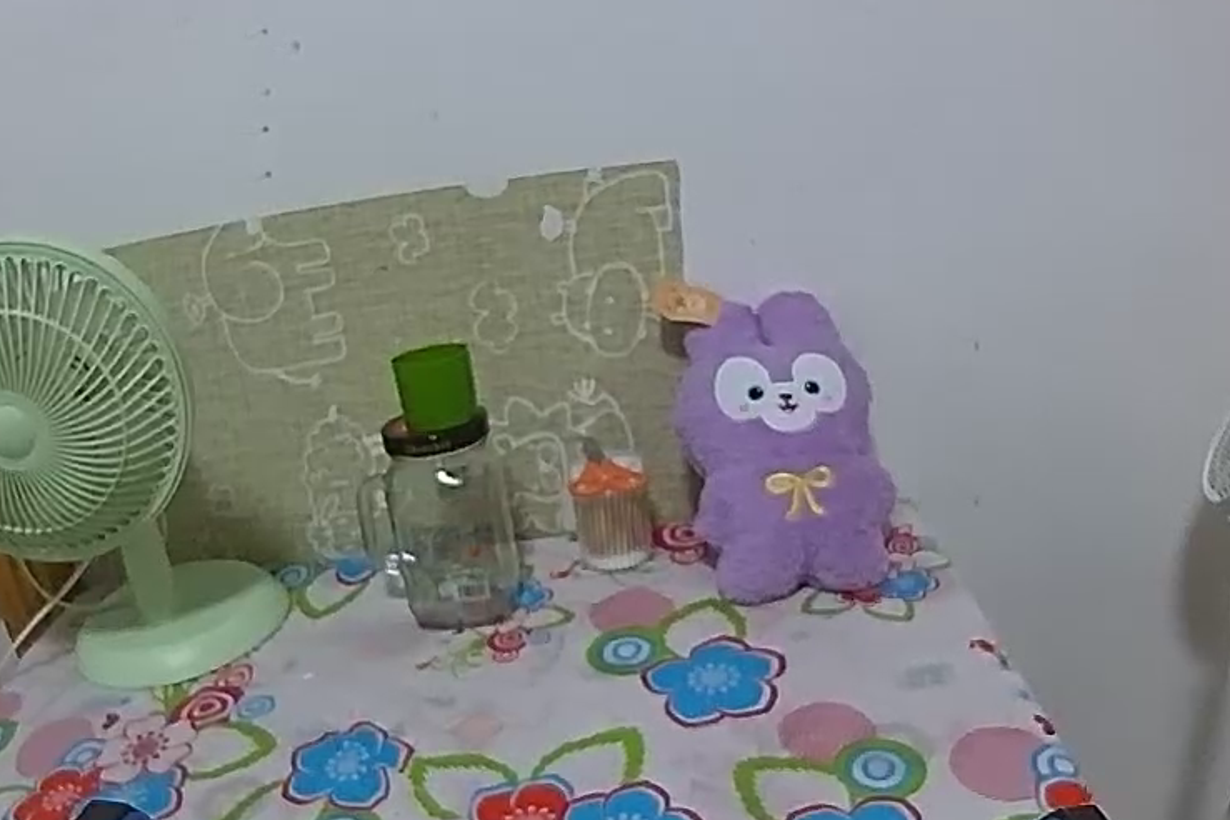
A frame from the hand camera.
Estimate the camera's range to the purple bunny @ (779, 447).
0.674 meters
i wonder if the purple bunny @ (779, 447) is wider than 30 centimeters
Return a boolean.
false
